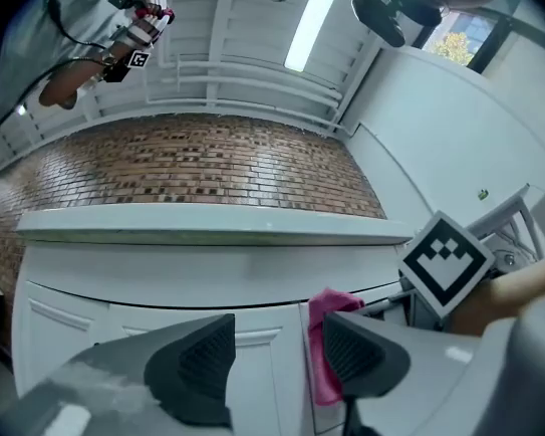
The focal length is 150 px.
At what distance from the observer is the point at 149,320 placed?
0.143 metres

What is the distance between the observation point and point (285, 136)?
145.6 cm

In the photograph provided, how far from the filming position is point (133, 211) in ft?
0.555

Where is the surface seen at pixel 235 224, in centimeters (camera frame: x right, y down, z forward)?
(-4.9, 0.8, 19.9)

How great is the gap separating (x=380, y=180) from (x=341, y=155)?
1.690ft

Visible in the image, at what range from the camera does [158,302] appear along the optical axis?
158mm

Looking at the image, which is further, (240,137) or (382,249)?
(240,137)

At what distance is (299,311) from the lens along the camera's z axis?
196mm

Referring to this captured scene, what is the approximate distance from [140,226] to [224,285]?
139 mm

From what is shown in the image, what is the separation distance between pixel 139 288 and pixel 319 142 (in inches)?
73.32

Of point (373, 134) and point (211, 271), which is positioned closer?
point (211, 271)

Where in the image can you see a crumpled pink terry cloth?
(332, 302)

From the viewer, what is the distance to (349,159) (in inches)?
62.39

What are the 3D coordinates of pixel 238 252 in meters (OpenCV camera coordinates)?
(-0.051, 0.051, 0.219)

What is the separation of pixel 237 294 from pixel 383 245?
332 mm

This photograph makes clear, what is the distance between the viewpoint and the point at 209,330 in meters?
0.061

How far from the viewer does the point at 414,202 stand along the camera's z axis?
98.2 cm

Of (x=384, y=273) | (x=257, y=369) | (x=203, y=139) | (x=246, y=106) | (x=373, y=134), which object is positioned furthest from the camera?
(x=246, y=106)
